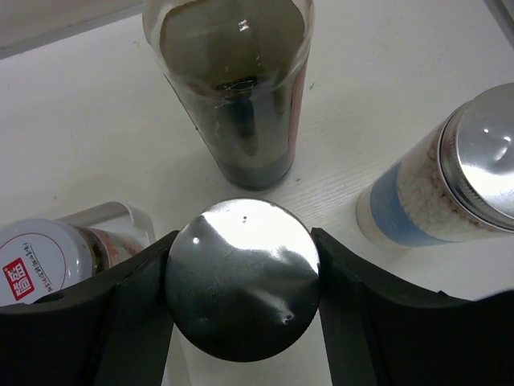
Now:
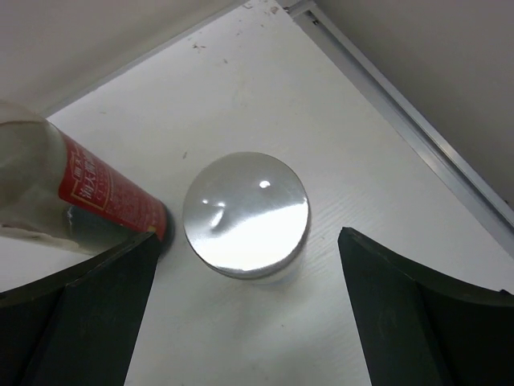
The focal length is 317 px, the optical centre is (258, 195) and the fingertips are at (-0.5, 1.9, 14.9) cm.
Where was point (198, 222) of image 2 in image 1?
[476, 151]
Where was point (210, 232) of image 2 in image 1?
[491, 165]
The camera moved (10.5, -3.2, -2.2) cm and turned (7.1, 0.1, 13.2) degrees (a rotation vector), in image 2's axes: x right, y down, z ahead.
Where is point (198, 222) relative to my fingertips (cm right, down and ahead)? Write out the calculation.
In image 1: (476, 151)
Lens distortion: small
Corrected for the turn = (476, 151) rotated by (-7.1, -0.1, -13.2) degrees = (460, 143)
Parallax in x = 460 − 198 = 262 px
Pixels from centre = 460 − 258 = 202 px
Depth = (focal length × move right − pixels from centre × move ahead) / parallax = (317 × 10.5 − 202 × (-2.2)) / 262 = (3328.5 − (-444.4)) / 262 = 3772.9 / 262 = 14.4 cm
Right of the camera = (x − centre x) × depth / focal length = (198 − 258) × 14.4 / 317 = -2.7 cm
Down from the camera = (y − centre y) × depth / focal length = (222 − 195) × 14.4 / 317 = 1.2 cm
From the fingertips = (right, down, depth) − fingertips = (-2.7, 1.2, 14.4) − (-0.5, 1.9, 14.9) = (-2.2, -0.7, -0.5) cm
Would closing now pinch that exact spot? maybe
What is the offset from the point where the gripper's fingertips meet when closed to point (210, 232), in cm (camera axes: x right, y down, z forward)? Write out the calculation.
In image 1: (491, 165)
Lens distortion: small
Corrected for the turn = (491, 165) rotated by (-7.1, -0.1, -13.2) degrees = (479, 153)
Parallax in x = 479 − 210 = 269 px
Pixels from centre = 479 − 258 = 221 px
Depth = (focal length × move right − pixels from centre × move ahead) / parallax = (317 × 10.5 − 221 × (-2.2)) / 269 = (3328.5 − (-486.2)) / 269 = 3814.7 / 269 = 14.2 cm
Right of the camera = (x − centre x) × depth / focal length = (210 − 258) × 14.2 / 317 = -2.2 cm
Down from the camera = (y − centre y) × depth / focal length = (232 − 195) × 14.2 / 317 = 1.7 cm
From the fingertips = (right, down, depth) − fingertips = (-2.2, 1.7, 14.2) − (-0.5, 1.9, 14.9) = (-1.7, -0.2, -0.7) cm
Would closing now pinch that exact spot? yes
